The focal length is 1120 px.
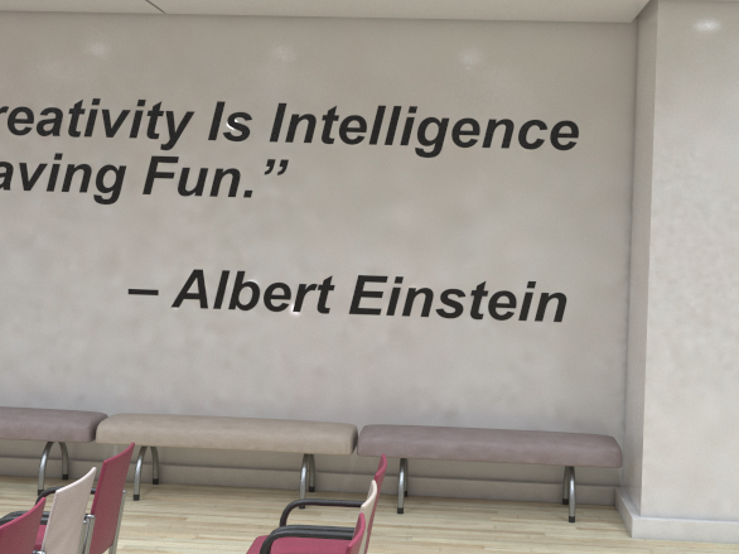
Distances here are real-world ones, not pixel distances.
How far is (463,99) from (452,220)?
35.3 inches

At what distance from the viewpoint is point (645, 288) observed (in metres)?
7.43

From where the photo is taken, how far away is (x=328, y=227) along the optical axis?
8.31m

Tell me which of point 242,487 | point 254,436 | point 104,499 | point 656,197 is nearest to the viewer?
point 104,499

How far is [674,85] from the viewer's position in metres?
7.22

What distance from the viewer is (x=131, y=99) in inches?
331

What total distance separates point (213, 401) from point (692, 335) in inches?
139

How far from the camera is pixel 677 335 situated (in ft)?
23.9

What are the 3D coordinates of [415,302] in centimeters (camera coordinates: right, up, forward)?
(34, -18, 829)

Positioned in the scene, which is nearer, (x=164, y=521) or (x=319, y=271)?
(x=164, y=521)

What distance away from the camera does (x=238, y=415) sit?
27.7 feet

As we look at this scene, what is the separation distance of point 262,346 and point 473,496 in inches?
75.1

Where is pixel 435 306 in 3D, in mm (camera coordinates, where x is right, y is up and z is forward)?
(490, -213, 8272)

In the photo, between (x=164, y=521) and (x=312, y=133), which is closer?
(x=164, y=521)

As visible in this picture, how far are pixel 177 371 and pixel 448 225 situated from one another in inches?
91.1

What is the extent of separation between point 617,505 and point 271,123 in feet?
12.3

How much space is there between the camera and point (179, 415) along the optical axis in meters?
8.18

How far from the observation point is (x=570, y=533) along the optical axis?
24.3 feet

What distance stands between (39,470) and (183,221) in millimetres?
2047

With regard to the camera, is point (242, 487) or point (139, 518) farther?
point (242, 487)

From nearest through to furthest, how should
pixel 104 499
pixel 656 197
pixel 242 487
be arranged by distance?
pixel 104 499 < pixel 656 197 < pixel 242 487

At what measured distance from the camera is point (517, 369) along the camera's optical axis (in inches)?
325

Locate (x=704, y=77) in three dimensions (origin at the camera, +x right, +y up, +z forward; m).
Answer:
(2.18, 1.30, 7.20)
